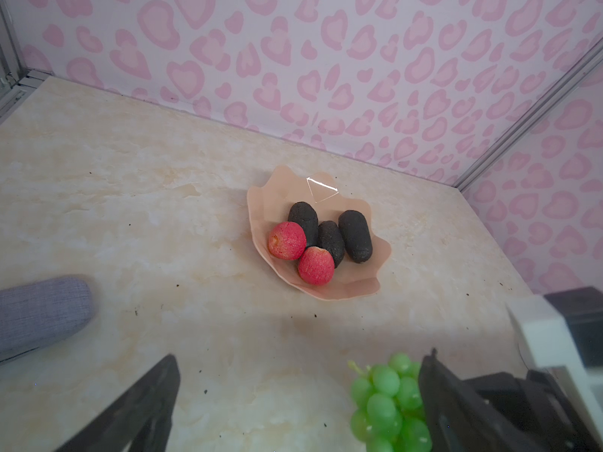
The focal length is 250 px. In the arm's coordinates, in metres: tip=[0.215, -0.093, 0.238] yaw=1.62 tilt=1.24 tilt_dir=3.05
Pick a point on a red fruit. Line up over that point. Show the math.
Red fruit: at (287, 237)
Where the gripper would land: (206, 439)
Error right in the picture ≈ 0.056 m
Error up in the picture ≈ 0.208 m
Picture right, in the arm's axes = (cos(yaw), sin(yaw)) = (cos(1.62), sin(1.62)) = (-0.049, 0.999)
Picture up, in the arm's axes = (-sin(yaw), cos(yaw)) = (-0.999, -0.049)
Move = error right × picture right + error up × picture up = 0.056 × (-0.049, 0.999) + 0.208 × (-0.999, -0.049) = (-0.211, 0.046) m
Goal = tip + move = (0.215, -0.093) + (-0.211, 0.046) = (0.004, -0.047) m
Distance to move = √((-0.211)² + 0.046²) = 0.216 m
Lined up before the move (within 0.02 m)? 0.216 ≥ 0.02, so no
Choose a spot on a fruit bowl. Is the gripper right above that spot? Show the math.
Fruit bowl: at (287, 189)
Where the gripper would land: (206, 439)
Error right in the picture ≈ 0.061 m
Error up in the picture ≈ 0.333 m
Picture right, in the arm's axes = (cos(yaw), sin(yaw)) = (cos(1.62), sin(1.62)) = (-0.049, 0.999)
Picture up, in the arm's axes = (-sin(yaw), cos(yaw)) = (-0.999, -0.049)
Move = error right × picture right + error up × picture up = 0.061 × (-0.049, 0.999) + 0.333 × (-0.999, -0.049) = (-0.336, 0.045) m
Goal = tip + move = (0.215, -0.093) + (-0.336, 0.045) = (-0.121, -0.048) m
Distance to move = √((-0.336)² + 0.045²) = 0.339 m
Lined up (within 0.02 m)? 0.339 ≥ 0.02, so no
